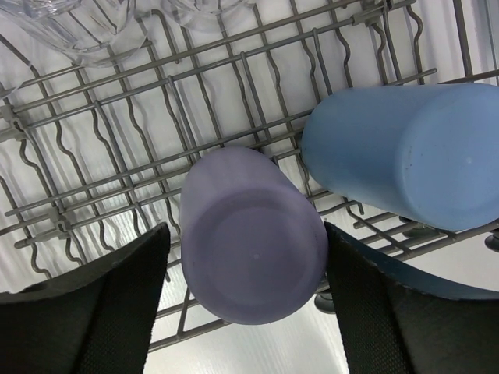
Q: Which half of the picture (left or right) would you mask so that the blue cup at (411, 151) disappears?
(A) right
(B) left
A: A
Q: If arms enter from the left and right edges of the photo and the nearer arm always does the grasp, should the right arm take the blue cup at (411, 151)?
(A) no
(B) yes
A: B
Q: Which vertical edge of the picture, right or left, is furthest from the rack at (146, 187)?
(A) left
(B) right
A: B
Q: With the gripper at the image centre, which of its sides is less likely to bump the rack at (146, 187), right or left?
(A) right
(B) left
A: A
